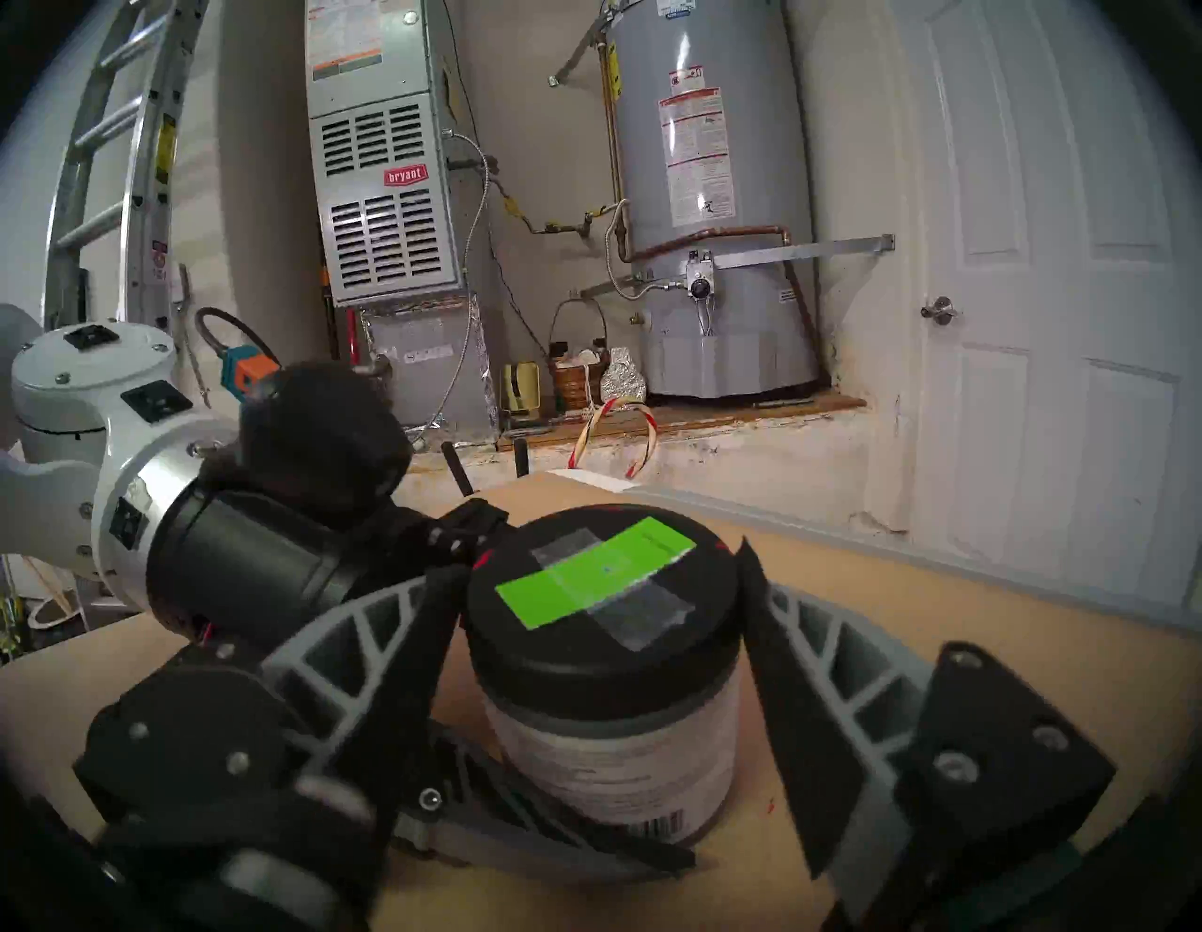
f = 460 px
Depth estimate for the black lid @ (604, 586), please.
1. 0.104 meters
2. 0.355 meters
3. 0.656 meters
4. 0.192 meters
1.
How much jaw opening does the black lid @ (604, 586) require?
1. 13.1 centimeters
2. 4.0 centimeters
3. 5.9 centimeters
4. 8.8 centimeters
3.
